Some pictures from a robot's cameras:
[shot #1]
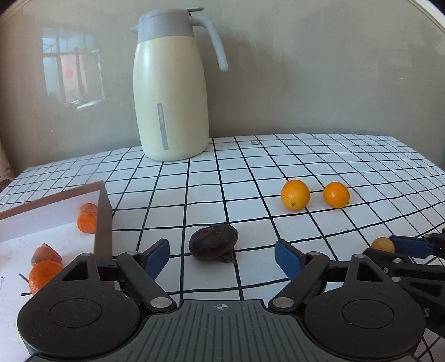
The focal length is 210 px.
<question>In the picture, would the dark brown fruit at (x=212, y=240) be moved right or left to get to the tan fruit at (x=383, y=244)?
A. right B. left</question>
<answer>A</answer>
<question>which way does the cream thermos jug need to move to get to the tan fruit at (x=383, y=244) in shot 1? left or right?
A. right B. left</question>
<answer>A</answer>
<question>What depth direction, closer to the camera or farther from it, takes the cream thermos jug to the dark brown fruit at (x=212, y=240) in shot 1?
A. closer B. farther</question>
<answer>A</answer>
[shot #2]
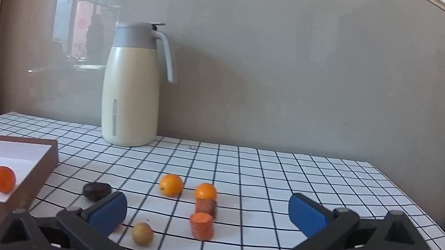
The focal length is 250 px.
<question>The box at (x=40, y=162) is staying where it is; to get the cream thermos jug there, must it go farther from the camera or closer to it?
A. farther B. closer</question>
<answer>B</answer>
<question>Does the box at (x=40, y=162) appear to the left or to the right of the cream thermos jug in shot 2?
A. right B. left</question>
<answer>B</answer>
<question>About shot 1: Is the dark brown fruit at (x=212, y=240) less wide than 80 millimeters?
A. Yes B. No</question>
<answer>A</answer>
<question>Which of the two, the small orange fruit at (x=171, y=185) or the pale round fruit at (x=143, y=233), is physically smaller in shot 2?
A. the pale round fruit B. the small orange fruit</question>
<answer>A</answer>
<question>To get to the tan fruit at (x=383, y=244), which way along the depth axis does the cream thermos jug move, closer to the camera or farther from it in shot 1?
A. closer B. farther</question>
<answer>A</answer>
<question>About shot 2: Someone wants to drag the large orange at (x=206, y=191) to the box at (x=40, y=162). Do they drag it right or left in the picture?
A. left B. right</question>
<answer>A</answer>
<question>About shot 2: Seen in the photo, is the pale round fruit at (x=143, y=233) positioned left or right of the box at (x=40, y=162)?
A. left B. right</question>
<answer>B</answer>
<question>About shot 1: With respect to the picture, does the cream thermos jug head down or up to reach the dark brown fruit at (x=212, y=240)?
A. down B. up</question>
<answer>A</answer>
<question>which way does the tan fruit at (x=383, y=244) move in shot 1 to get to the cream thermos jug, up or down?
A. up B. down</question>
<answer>A</answer>
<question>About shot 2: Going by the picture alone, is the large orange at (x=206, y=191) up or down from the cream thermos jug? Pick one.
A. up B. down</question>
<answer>B</answer>
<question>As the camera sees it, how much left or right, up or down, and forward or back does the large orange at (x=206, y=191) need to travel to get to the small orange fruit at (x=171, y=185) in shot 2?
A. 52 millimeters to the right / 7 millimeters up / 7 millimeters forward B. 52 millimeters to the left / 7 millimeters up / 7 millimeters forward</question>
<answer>B</answer>
